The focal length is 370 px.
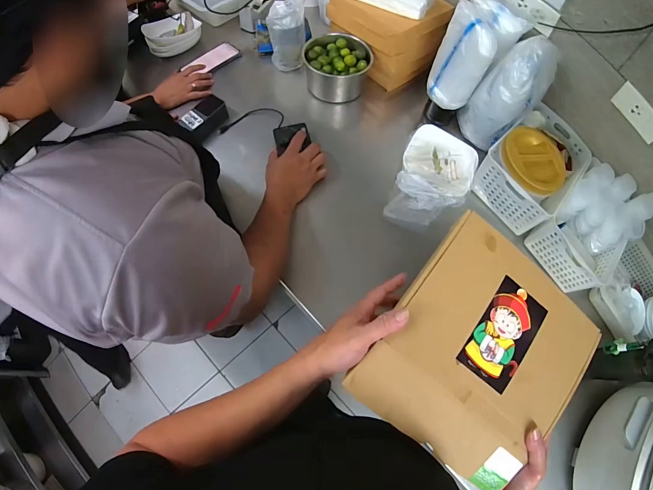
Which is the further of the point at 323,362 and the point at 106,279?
the point at 323,362

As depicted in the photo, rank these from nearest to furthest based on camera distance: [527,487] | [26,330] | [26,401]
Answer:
[527,487], [26,401], [26,330]

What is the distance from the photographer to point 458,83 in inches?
26.52

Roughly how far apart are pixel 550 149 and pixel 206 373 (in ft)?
4.918

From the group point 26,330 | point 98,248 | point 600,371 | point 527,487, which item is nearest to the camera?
point 98,248

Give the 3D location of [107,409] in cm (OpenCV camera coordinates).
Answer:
(-103.5, 75.5, 138.5)

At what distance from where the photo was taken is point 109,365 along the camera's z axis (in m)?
1.309

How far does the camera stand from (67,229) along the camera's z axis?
0.254 metres

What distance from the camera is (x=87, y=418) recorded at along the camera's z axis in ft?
4.544

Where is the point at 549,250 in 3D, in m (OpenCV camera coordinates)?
(0.468, -0.002, 0.671)

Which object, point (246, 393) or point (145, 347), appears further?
point (145, 347)

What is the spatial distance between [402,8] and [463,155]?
347 mm

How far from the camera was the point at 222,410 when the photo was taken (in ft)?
1.228

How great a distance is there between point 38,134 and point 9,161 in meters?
0.042

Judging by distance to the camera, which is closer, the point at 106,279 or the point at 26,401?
the point at 106,279

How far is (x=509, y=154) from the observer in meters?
0.618

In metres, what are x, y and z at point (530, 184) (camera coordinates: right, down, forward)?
(0.376, -0.120, 0.601)

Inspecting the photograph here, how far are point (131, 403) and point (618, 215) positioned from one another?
190.2 centimetres

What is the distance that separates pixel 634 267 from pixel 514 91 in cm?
59.9

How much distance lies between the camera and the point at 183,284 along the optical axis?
34.9 cm

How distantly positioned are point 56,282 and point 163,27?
0.919 m

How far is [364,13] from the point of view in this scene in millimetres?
696

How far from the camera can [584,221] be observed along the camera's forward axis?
700 millimetres
